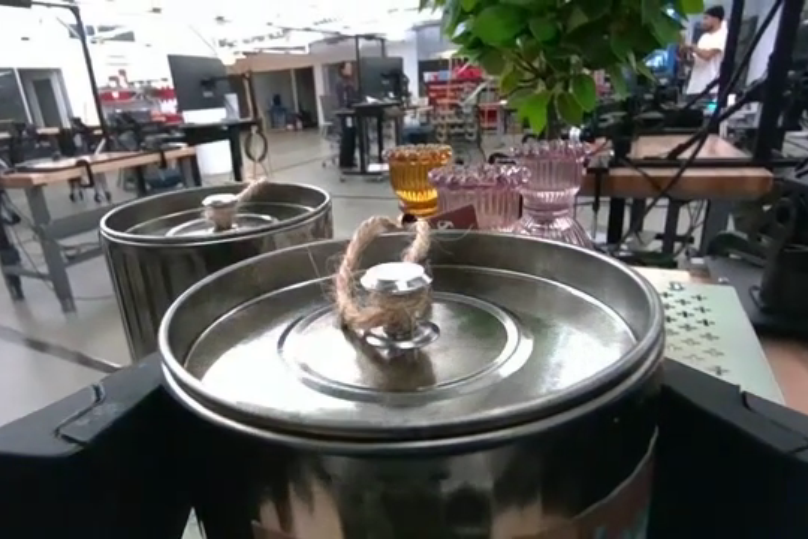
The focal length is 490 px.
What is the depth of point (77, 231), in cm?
323.3
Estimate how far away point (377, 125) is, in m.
4.934
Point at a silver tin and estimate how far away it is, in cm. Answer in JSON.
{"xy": [481, 439], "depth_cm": 5.7}
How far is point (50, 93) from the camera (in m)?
4.240
